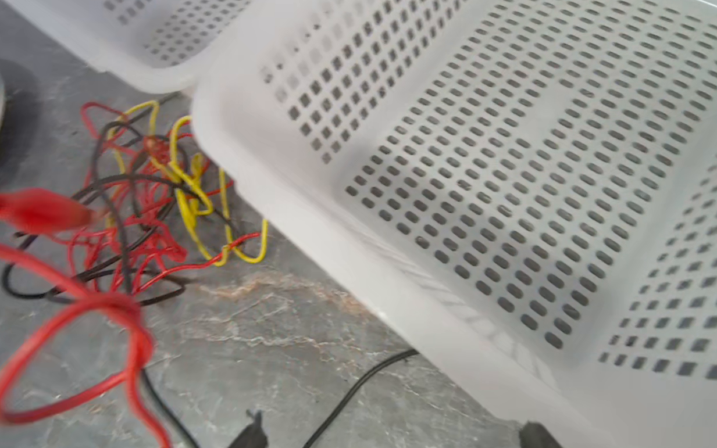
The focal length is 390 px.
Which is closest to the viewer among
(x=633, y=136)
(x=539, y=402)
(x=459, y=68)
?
(x=539, y=402)

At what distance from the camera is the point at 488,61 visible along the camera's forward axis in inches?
11.49

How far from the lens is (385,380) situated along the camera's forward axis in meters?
0.23

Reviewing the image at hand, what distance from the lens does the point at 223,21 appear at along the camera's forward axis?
380 millimetres

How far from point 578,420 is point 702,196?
165 mm

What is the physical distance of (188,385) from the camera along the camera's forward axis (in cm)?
26.4

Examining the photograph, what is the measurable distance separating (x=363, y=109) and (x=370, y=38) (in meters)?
0.04

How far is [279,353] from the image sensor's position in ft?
0.84

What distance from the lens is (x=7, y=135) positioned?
1.306 feet

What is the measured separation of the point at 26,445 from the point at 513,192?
1.164ft

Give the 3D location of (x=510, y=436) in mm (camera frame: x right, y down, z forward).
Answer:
(84, 109, 208)

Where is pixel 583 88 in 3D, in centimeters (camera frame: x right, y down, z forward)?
(16.0, -9.0, 26.5)

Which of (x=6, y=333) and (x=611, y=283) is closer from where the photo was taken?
(x=611, y=283)

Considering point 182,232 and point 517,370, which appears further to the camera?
point 182,232

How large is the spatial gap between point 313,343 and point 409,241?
0.285 feet

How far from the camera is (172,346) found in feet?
0.91

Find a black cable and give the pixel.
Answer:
[334, 416]

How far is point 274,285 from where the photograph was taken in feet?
0.91
